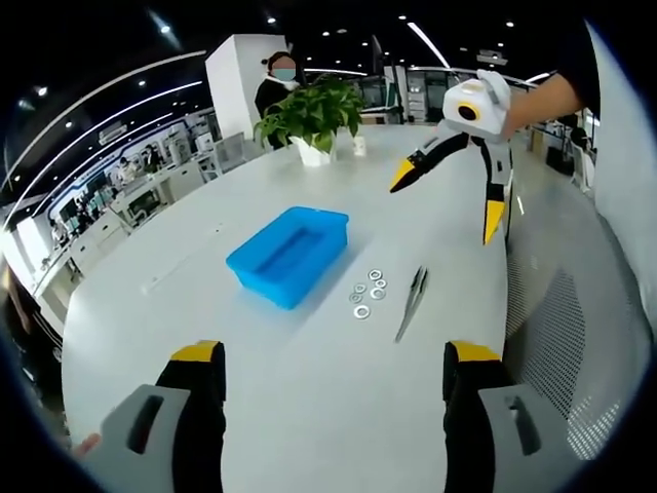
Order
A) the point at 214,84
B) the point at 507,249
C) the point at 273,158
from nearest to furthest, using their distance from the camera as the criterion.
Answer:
the point at 507,249, the point at 273,158, the point at 214,84

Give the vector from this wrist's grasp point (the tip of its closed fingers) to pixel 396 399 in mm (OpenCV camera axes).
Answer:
(57, 84, 46)

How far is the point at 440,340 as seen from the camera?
0.659ft

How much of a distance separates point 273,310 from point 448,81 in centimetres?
640.0

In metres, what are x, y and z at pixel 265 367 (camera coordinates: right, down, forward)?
(-0.075, 0.133, 0.207)

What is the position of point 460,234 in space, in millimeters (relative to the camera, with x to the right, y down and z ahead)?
(225, -23, 335)

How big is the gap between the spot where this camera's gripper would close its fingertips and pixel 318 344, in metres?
0.122

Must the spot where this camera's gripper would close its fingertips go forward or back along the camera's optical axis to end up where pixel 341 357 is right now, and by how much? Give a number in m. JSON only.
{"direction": "forward", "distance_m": 0.093}

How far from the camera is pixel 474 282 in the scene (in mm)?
250

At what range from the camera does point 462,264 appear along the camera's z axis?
0.922 feet

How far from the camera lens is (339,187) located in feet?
1.865

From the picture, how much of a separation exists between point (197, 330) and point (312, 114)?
1.994 ft

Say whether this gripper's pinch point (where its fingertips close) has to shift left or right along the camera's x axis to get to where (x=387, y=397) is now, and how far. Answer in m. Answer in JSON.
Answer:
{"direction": "right", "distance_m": 0.048}

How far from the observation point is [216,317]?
272mm

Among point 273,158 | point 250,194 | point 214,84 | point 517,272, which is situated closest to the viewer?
point 517,272

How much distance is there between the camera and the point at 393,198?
0.470 metres

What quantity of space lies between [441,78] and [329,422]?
256.22 inches

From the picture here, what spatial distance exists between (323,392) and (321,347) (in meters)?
0.054

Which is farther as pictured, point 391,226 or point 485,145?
point 391,226

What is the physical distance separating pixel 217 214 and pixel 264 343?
486 millimetres

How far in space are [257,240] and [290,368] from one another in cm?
20.6

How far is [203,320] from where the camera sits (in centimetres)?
26.9

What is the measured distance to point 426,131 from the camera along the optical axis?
1.202m

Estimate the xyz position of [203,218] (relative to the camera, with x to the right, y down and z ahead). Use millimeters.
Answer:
(-395, -91, 579)

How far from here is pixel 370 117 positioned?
2.690 m

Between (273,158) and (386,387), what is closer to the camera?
(386,387)

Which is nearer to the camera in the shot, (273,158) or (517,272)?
(517,272)
